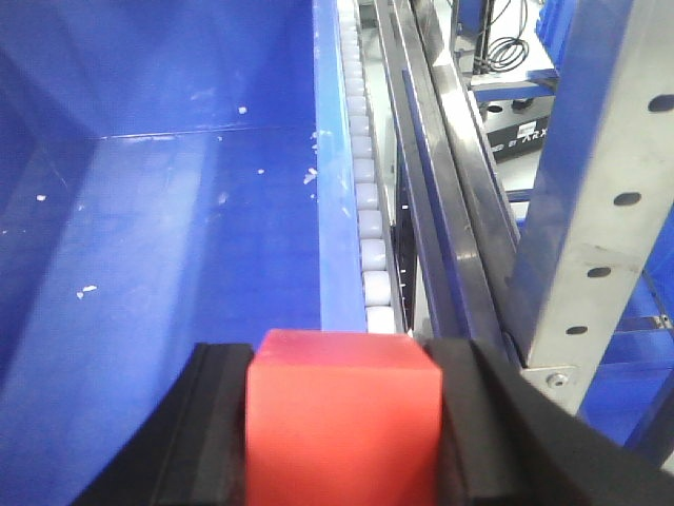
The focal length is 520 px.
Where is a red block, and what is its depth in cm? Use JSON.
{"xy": [342, 423], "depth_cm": 8.6}
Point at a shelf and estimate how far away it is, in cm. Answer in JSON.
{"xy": [371, 246], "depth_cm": 35.6}
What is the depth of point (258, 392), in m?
0.09
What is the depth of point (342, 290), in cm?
22.9
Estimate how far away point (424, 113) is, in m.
0.57
